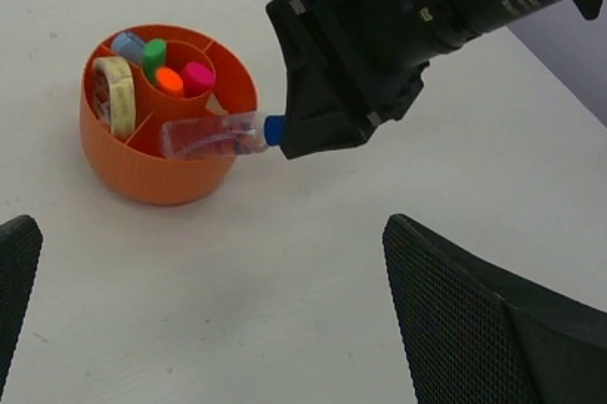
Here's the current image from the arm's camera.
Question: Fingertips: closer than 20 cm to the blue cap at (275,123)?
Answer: no

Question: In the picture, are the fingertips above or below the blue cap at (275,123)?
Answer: below

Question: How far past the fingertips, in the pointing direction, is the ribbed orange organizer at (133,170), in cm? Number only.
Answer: 22.4

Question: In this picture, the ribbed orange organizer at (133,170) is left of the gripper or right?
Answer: left

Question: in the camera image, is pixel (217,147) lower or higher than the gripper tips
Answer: higher

